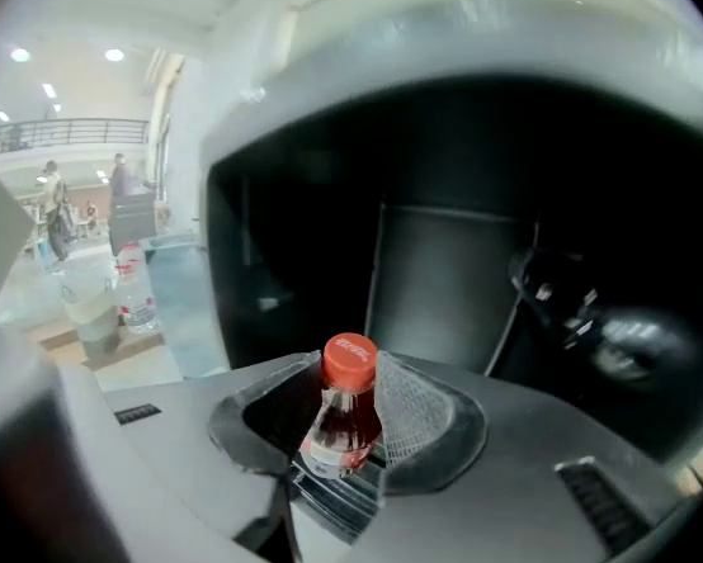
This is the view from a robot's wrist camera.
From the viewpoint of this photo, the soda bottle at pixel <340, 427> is 11 centimeters away.
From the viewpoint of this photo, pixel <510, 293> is 25 centimeters away.
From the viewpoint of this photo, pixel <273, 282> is 23 centimeters away.
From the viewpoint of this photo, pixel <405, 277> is 36 centimeters away.
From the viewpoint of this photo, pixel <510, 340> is 26 centimeters away.
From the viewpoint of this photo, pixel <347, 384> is 11 centimeters away.
